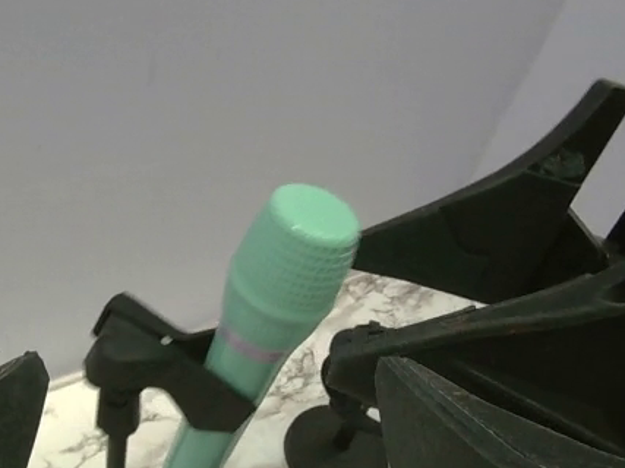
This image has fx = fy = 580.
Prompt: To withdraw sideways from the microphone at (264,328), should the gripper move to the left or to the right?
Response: Left

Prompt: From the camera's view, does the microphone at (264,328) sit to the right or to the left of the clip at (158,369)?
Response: Right

